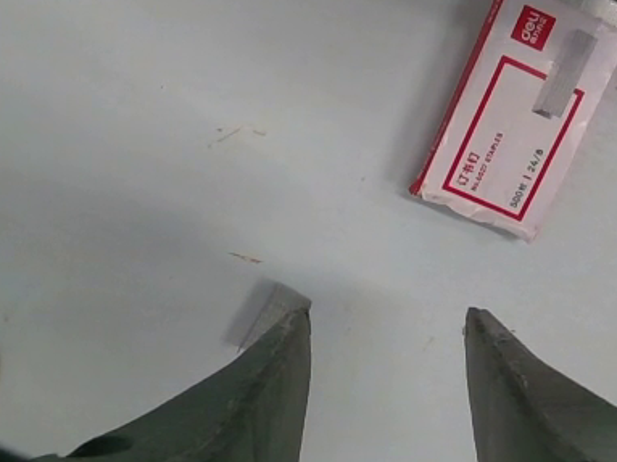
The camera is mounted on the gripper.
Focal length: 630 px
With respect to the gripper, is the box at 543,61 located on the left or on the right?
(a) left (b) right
(b)
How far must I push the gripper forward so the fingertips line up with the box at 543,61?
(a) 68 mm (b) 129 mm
(a)
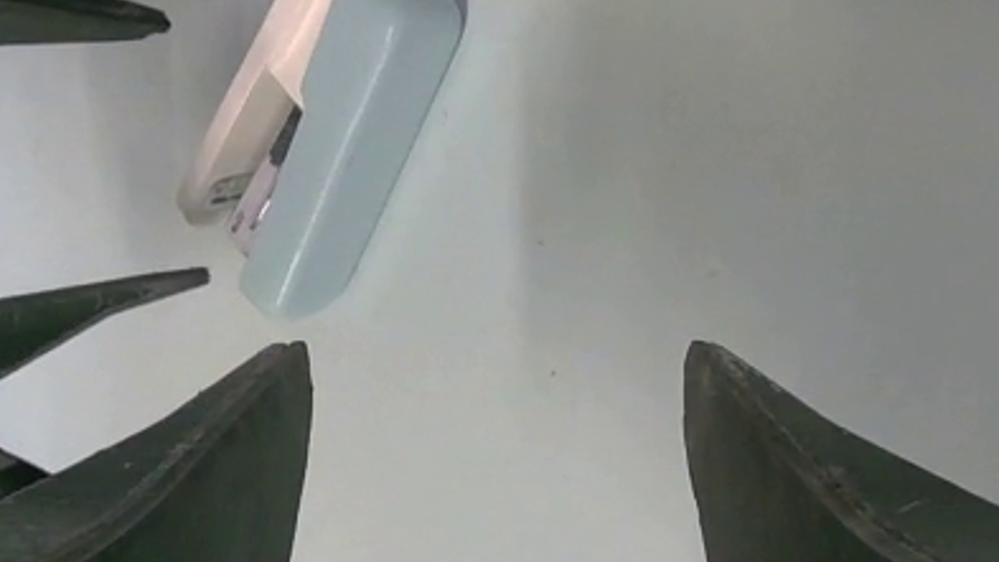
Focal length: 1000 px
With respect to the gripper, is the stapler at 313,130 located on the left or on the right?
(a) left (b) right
(a)
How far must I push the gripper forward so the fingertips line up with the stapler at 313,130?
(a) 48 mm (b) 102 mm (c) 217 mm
(b)
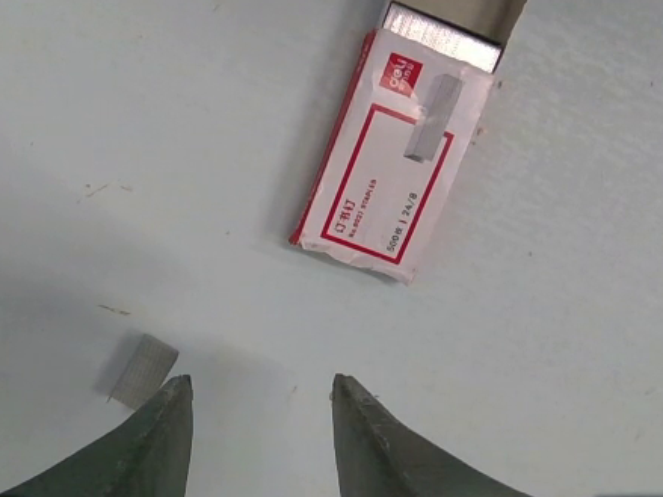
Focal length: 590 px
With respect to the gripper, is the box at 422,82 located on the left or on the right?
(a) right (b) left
(a)
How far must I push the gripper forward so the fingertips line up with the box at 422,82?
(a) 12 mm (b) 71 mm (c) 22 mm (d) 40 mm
(b)
